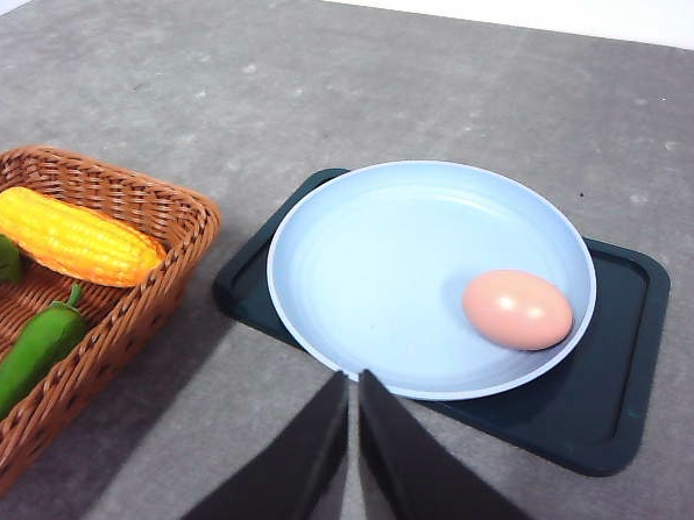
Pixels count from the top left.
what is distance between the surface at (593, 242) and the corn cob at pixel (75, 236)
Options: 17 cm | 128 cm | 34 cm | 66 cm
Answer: 34 cm
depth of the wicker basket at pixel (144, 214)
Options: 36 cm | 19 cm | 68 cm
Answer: 36 cm
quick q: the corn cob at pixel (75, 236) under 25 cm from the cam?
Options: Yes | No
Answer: No
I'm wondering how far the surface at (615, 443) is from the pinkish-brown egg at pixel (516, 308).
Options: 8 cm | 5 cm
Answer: 8 cm
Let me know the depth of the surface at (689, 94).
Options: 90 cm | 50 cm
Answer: 50 cm
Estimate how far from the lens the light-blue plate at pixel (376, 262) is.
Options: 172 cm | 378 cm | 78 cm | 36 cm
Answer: 36 cm
